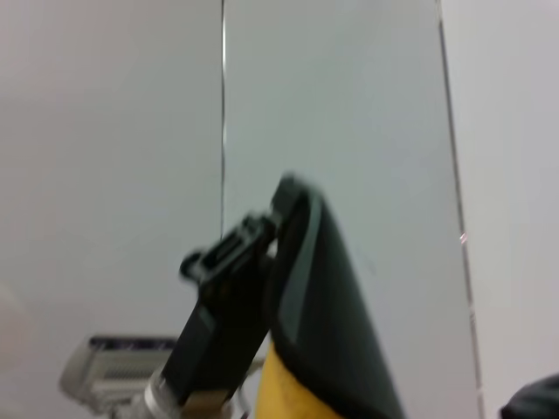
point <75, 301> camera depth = 72 cm
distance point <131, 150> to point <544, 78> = 59 cm
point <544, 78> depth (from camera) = 72 cm
